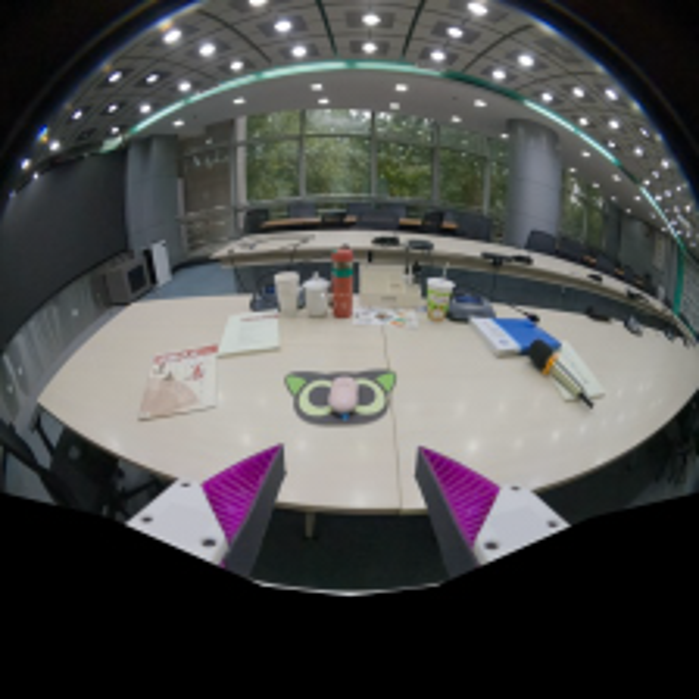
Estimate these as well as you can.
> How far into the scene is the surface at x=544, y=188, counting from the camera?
274.9 cm.
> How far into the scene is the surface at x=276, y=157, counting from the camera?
415.2 cm.
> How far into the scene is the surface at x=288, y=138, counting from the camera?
394.9 cm.
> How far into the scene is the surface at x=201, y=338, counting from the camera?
78.0 cm.
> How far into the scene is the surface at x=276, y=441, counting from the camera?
46.7 cm.
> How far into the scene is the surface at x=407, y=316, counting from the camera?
91.2 cm.
